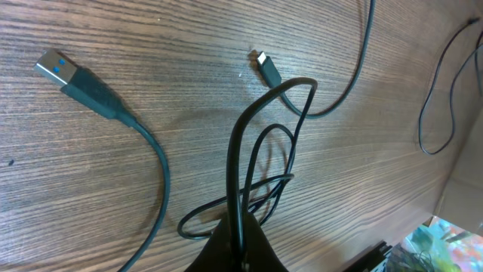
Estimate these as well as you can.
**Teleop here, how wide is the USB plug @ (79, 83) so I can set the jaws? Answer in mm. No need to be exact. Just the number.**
15

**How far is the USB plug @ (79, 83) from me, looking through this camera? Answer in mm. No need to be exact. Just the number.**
112

